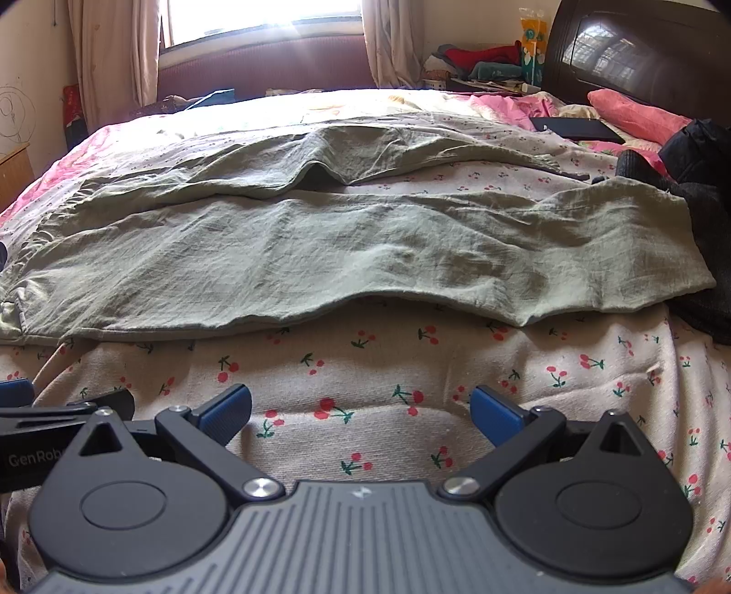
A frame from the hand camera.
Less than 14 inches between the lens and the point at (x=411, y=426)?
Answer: Yes.
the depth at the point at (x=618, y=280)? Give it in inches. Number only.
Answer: 8.1
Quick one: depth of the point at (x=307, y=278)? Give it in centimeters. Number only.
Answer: 21.7
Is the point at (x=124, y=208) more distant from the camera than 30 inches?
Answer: No.
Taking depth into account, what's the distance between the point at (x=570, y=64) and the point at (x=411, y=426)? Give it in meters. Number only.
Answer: 1.500
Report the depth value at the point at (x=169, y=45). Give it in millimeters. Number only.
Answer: 1538
